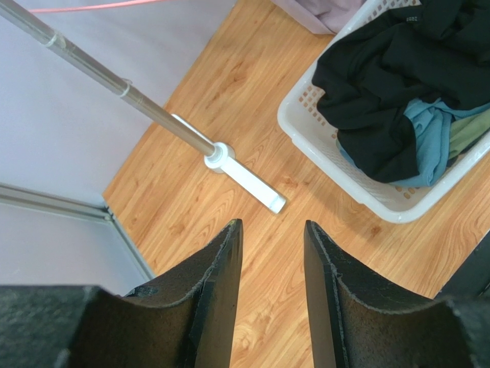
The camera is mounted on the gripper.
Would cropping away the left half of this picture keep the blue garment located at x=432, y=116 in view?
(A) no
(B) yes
(B)
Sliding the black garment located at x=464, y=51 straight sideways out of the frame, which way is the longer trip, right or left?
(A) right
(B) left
(B)
